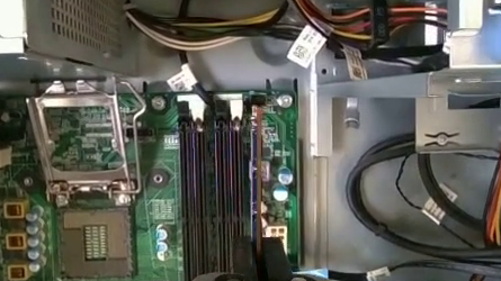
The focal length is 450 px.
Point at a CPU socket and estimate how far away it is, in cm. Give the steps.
Position in the image: (90, 243)
Opposite edges: (61, 244), (132, 242)
Span in the image = √((132 - 61)² + (244 - 242)²) = 71 px
Physical span ≈ 4.1 cm
Distance from the camera = focal length × physical span / span in the image = 450 × 4.1 / 71 = 26.0 cm
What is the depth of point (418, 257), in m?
0.273
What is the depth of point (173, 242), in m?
0.260
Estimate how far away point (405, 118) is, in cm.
26.9
